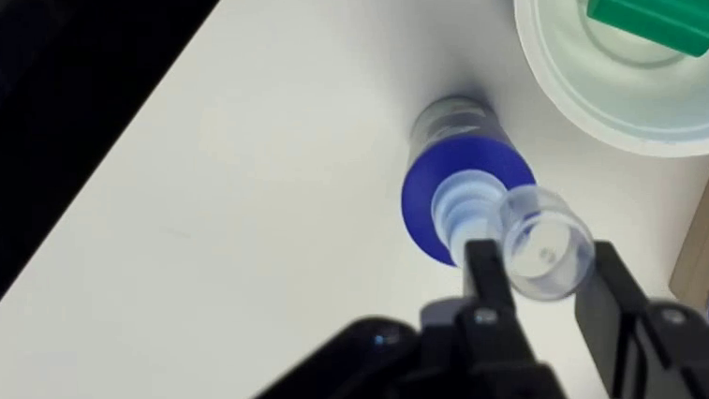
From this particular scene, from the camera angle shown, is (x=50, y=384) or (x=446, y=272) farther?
(x=50, y=384)

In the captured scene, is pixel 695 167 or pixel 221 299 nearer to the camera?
pixel 695 167

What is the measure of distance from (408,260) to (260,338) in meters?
0.104

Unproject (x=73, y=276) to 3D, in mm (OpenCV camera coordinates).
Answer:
(-167, 46, 425)

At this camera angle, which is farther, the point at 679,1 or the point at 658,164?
the point at 658,164

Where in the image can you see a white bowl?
(533, 22)

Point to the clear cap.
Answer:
(547, 231)

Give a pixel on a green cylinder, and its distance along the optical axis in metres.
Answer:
(656,7), 0.328 metres

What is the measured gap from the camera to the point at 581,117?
32.0 centimetres

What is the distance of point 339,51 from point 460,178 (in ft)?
0.523

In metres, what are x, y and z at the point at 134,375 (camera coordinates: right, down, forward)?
(-0.136, 0.110, 0.439)

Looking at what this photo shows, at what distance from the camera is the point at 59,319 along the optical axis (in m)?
0.433

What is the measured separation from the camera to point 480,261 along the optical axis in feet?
0.498

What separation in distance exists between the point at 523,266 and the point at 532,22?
181mm

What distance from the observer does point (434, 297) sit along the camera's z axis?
41.0 centimetres

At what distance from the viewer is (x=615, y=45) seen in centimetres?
35.9

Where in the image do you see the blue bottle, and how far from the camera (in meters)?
(420, 200), 0.259 meters

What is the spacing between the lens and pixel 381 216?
0.401 meters

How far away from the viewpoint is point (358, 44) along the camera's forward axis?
0.378 metres

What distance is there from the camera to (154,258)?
41.8 centimetres

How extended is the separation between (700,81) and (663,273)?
0.377ft
